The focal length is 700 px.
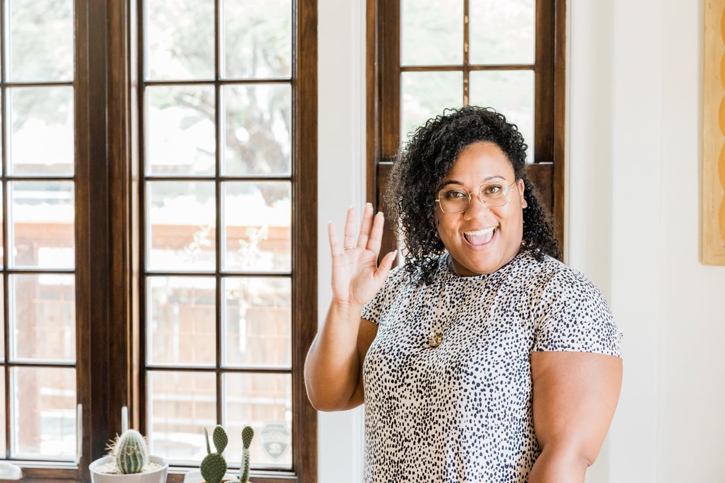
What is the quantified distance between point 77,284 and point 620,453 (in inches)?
80.7

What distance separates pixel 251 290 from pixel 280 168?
48cm

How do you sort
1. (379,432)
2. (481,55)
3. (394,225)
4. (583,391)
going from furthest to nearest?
(481,55), (394,225), (379,432), (583,391)

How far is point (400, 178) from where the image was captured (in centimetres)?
170

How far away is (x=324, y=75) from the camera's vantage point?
245 cm

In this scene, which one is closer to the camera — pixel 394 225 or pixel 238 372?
pixel 394 225

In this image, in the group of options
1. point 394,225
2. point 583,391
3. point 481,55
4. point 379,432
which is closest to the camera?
point 583,391

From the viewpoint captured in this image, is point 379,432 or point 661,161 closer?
point 379,432

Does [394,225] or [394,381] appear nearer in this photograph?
[394,381]

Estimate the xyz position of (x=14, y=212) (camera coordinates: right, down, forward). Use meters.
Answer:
(-1.38, -0.11, 2.76)

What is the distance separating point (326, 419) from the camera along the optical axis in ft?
8.13

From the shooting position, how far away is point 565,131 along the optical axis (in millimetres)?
2383

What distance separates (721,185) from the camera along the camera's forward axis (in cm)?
223

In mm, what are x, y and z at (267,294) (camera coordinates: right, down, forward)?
(-364, 201, 2656)

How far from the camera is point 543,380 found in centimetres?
135

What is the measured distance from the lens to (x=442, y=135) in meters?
1.55

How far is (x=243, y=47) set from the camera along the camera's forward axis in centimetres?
264

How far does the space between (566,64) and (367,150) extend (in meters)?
0.74

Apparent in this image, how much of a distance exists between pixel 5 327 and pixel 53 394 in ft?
1.07

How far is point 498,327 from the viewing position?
4.66 ft

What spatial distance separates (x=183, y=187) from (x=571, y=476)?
6.11ft

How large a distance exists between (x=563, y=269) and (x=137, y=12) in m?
1.98

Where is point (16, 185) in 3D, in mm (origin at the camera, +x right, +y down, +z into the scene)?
(-1367, -221, 2752)
